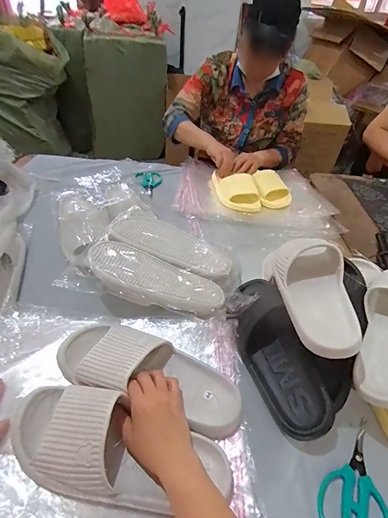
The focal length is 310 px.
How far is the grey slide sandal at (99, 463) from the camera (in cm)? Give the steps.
Opposite edges: (11, 431), (230, 467)
Physical span ~ 28.1 cm
Span in the image = sqrt((230 - 11)**2 + (467 - 431)**2) = 222 px
Depth = focal length * physical span / span in the image = 310 * 28.1 / 222 = 39.2 cm
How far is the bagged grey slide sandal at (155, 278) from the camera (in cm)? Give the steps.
Opposite edges: (87, 253), (220, 309)
Physical span ~ 26.6 cm
Span in the image = sqrt((220 - 87)**2 + (309 - 253)**2) = 144 px
Depth = focal length * physical span / span in the image = 310 * 26.6 / 144 = 57.3 cm
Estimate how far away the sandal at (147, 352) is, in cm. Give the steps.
Opposite edges: (61, 344), (241, 415)
Physical span ~ 29.4 cm
Span in the image = sqrt((241 - 61)**2 + (415 - 344)**2) = 193 px
Depth = focal length * physical span / span in the image = 310 * 29.4 / 193 = 47.2 cm
